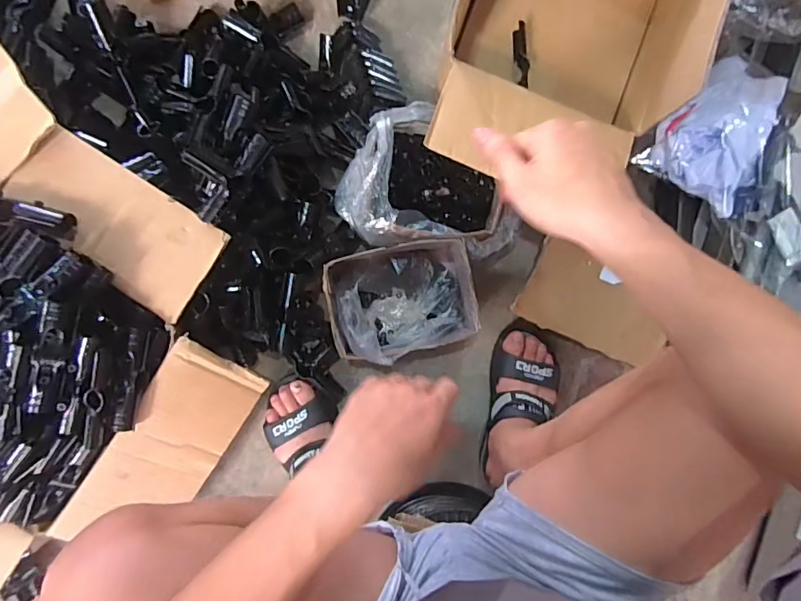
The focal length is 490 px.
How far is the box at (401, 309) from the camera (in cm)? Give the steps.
Edge pixels: (328, 317), (474, 287)
Real size ≈ 22.1 cm
Size in the image = √((474 - 328)² + (317 - 287)²) = 149 px
Depth = focal length · real size / size in the image = 490 · 22.1 / 149 = 72.7 cm
